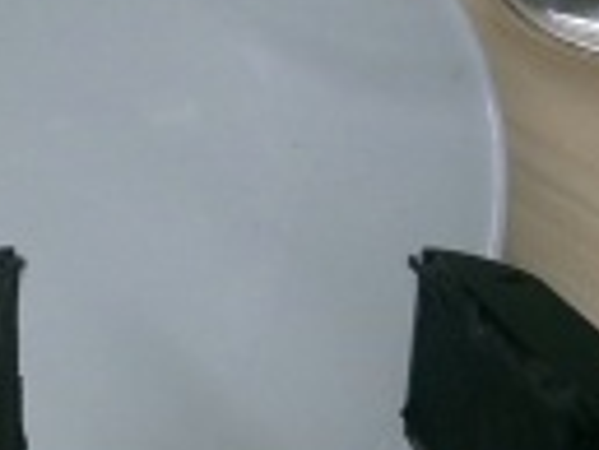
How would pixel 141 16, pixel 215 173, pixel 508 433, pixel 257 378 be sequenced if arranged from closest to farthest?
1. pixel 508 433
2. pixel 257 378
3. pixel 215 173
4. pixel 141 16

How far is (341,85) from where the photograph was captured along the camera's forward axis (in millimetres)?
191

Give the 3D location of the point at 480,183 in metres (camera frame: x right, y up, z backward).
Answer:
(0.027, 0.006, -0.162)

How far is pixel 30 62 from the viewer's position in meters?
0.215

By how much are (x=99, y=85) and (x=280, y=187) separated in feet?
0.164

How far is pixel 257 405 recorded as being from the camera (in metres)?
0.160

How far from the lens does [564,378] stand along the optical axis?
0.252 ft

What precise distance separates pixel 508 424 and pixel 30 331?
117 mm

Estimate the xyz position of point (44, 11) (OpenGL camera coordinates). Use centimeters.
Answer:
(-5.7, 4.8, -22.2)

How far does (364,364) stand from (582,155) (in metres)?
0.063

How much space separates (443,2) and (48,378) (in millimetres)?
95

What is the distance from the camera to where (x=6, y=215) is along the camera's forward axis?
7.63 inches

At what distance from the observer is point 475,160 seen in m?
0.165

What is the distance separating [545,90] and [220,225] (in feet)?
0.219

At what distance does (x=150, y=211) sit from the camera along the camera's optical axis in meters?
0.189

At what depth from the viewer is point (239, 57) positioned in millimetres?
204

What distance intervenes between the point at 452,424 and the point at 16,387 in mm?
39

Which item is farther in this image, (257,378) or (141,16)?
(141,16)

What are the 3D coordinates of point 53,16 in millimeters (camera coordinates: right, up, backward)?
(-55, 47, -221)

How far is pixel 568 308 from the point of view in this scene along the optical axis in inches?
3.49

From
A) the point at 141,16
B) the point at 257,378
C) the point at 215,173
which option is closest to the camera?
the point at 257,378

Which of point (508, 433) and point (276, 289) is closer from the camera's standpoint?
point (508, 433)
